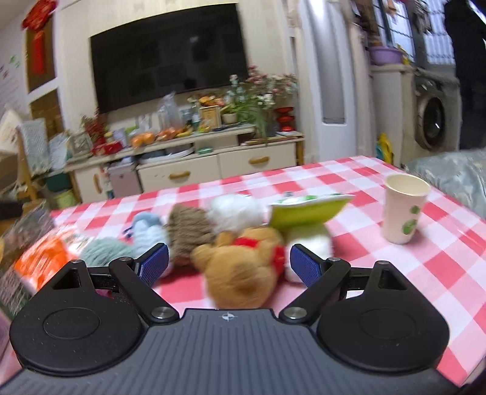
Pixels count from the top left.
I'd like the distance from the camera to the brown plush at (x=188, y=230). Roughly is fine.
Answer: ~10 in
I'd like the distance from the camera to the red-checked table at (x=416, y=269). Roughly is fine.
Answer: ~8 in
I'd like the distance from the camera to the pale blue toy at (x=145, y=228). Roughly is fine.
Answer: ~11 in
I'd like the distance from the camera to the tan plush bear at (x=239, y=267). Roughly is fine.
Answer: ~7 in
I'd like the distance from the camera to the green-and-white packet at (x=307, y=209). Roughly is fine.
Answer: ~9 in
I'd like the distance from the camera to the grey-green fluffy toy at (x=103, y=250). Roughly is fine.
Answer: ~9 in
